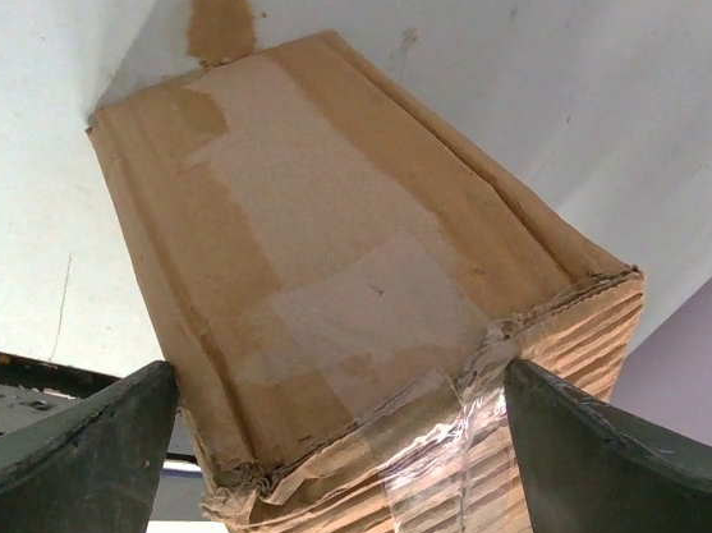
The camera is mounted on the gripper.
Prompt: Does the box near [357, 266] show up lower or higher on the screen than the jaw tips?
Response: In the camera image, the box near [357, 266] appears higher than the jaw tips.

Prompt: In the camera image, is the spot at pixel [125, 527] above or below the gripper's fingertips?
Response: The spot at pixel [125, 527] appears below the gripper's fingertips in the camera image.

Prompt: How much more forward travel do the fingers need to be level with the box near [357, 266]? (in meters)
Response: Around 0.029 meters to go.

